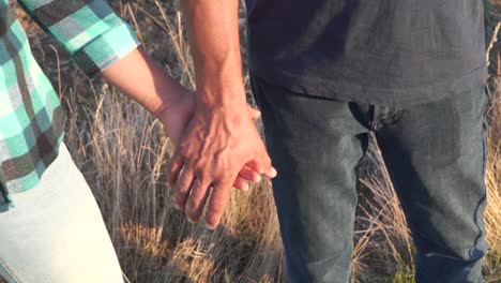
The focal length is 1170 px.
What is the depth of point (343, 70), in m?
1.90
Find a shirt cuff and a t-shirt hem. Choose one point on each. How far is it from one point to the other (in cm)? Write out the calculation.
Shirt cuff: at (106, 49), depth ≈ 178.4 cm
T-shirt hem: at (372, 92), depth ≈ 189.9 cm
Gap in the image plane ≈ 41.9 cm
Depth gap = 189.9 − 178.4 = 11.5 cm
Distance = √(gap in the image plane² + depth gap²) = √(41.9² + 11.5²) = 43.4 cm
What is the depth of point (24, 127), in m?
1.70
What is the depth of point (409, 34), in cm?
185.9
